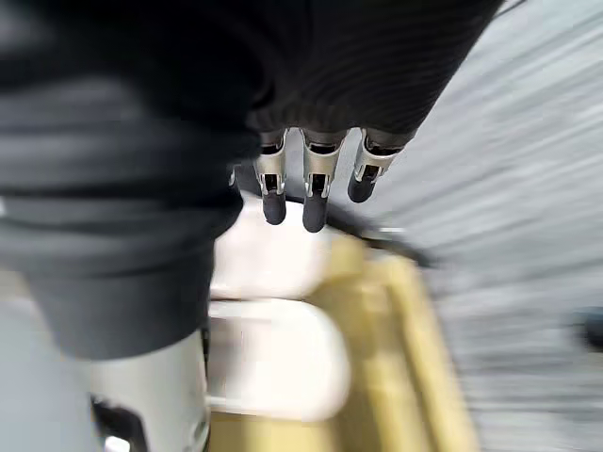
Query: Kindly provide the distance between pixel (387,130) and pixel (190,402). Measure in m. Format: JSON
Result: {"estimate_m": 0.124}
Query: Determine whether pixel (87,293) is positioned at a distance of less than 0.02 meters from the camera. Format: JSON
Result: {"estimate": false}
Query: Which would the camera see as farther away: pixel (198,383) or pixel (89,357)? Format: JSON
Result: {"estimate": "pixel (198,383)"}
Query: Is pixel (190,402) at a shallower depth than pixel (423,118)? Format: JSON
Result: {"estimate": false}
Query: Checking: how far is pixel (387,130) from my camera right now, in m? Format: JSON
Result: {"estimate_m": 0.070}
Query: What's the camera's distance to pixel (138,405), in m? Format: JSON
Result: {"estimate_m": 0.087}
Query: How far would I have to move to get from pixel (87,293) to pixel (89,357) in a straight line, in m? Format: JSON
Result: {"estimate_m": 0.025}
